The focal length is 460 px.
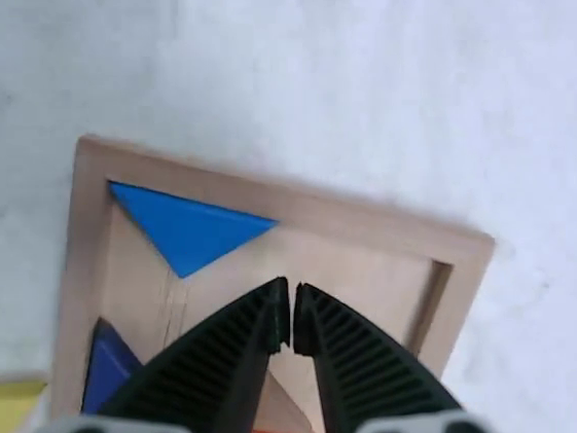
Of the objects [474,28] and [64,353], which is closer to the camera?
[474,28]

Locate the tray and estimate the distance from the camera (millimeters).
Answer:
(283, 194), 130 millimeters

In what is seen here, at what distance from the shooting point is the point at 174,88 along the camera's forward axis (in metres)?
0.13

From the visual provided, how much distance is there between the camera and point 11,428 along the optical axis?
0.16 metres

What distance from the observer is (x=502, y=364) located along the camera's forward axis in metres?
0.15

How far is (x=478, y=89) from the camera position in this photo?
0.12m

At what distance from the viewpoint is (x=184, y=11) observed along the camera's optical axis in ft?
0.40

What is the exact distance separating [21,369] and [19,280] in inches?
1.33

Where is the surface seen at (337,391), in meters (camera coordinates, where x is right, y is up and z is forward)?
(0.009, -0.033, 0.086)

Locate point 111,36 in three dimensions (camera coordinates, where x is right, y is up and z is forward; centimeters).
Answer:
(-4.6, 4.7, 12.5)

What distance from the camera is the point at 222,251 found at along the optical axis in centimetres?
13.9

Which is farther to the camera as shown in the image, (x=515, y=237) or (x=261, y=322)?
(x=515, y=237)

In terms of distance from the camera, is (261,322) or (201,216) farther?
(201,216)

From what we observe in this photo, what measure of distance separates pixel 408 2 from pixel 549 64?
0.04m

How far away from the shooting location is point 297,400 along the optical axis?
6.20 inches

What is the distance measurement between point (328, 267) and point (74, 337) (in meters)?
0.08

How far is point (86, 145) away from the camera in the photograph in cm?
13.0

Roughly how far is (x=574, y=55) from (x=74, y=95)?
5.29 inches
